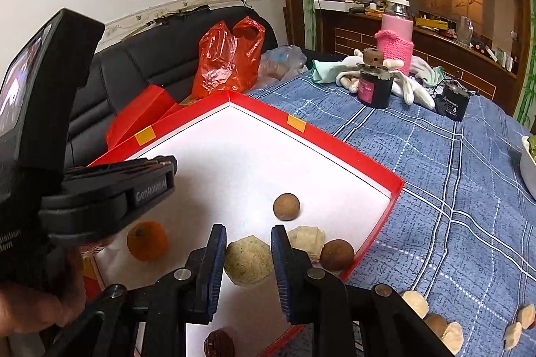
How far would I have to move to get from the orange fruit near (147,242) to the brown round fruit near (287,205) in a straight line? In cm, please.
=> Roughly 11.2 centimetres
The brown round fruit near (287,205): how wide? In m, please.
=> Roughly 0.022 metres
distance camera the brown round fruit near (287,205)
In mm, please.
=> Roughly 175 millimetres
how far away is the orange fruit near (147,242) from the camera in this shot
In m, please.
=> Roughly 0.156 metres
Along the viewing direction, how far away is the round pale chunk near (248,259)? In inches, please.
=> Roughly 4.7 inches
